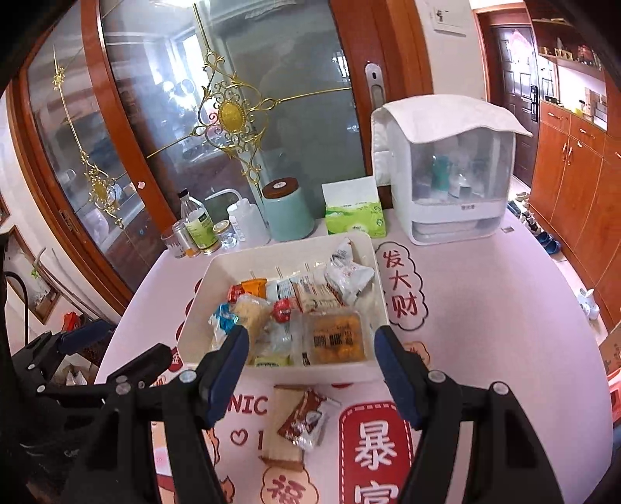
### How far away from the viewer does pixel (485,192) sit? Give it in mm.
354mm

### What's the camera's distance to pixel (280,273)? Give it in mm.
481mm

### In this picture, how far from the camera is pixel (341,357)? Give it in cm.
30.4cm

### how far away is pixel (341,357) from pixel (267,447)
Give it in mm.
166mm

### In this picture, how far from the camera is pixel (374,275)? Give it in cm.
36.3cm

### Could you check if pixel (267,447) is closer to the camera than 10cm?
no

